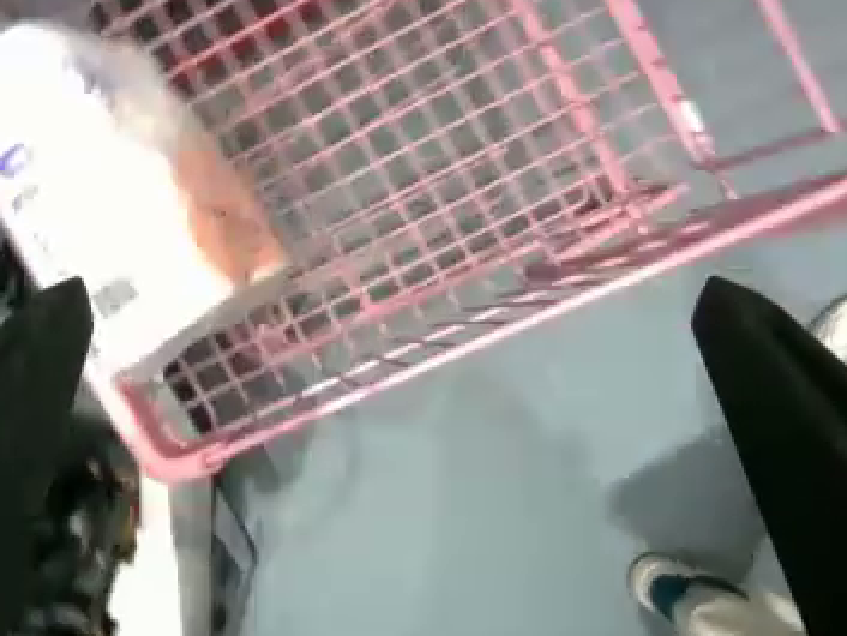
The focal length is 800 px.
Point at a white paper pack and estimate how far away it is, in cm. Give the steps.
Pixel: (82, 181)
Edges: (13, 25), (200, 327)
Span in the image = √((200 - 13)² + (327 - 25)²) = 355 px
True span ≈ 16.7 cm
Distance from the camera = focal length · true span / span in the image = 800 · 16.7 / 355 = 37.6 cm
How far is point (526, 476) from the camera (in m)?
1.129
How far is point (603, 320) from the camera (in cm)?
109.0
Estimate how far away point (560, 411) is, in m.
1.114
